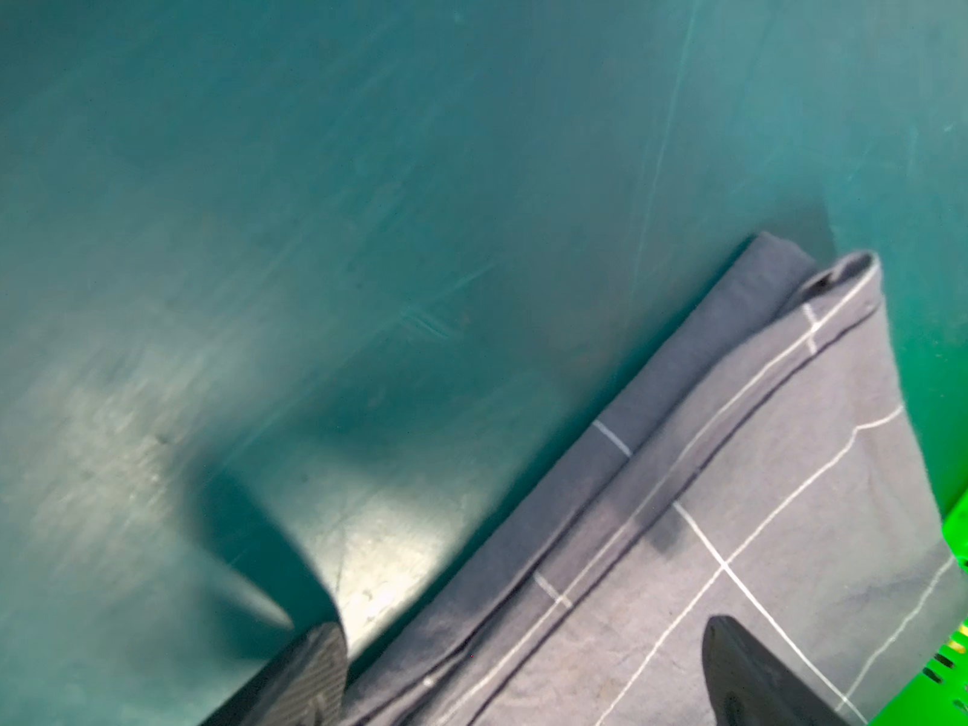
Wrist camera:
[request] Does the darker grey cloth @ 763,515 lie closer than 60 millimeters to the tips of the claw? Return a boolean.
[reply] false
